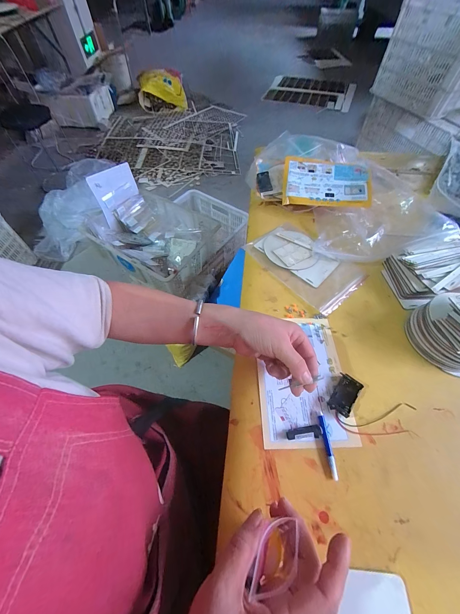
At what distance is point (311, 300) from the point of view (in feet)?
1.54

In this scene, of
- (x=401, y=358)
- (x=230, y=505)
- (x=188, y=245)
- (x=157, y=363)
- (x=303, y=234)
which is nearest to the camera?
(x=230, y=505)

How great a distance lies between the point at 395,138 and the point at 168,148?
1.89m

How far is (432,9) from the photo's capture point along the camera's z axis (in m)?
1.03

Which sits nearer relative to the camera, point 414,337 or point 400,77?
point 414,337

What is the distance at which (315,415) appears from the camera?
358mm

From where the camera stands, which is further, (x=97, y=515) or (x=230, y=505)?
(x=230, y=505)

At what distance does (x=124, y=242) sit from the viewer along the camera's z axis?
1.01 m

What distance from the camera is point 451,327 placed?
0.38m

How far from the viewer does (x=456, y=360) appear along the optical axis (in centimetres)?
38.1

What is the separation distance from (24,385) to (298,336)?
29.7 cm

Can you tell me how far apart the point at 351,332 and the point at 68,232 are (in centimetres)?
182.3

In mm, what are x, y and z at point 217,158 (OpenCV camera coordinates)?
(-120, -1450, 2345)

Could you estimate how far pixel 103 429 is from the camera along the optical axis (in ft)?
0.74

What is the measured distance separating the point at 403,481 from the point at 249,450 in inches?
8.14

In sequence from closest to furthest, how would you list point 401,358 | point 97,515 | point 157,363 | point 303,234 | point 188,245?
point 97,515, point 401,358, point 303,234, point 188,245, point 157,363

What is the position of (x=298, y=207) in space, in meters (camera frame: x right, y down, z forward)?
(0.178, -0.258, 0.621)

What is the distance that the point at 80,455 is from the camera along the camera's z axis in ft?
0.65

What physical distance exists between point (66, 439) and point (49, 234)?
1909 millimetres

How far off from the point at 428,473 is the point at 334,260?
1.259ft

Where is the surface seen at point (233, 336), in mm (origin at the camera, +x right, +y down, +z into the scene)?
(5, 40, 328)

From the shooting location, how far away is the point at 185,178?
2.12 metres

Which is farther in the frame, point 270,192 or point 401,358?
point 270,192
